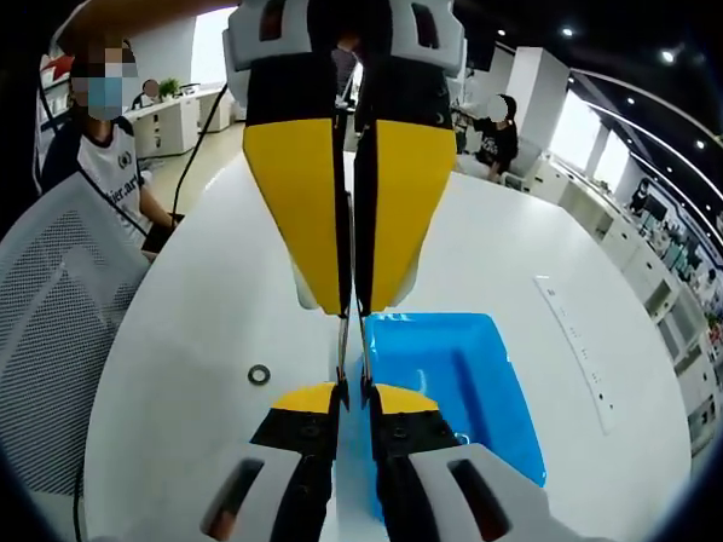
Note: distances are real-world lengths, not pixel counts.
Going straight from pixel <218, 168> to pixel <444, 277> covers 101 in.
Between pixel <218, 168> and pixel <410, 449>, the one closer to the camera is pixel <410, 449>.
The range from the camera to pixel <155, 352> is 7 in.
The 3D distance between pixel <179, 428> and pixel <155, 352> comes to 3 in.
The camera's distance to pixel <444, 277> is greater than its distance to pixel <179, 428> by 8 in.
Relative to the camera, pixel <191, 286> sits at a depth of 9 in.
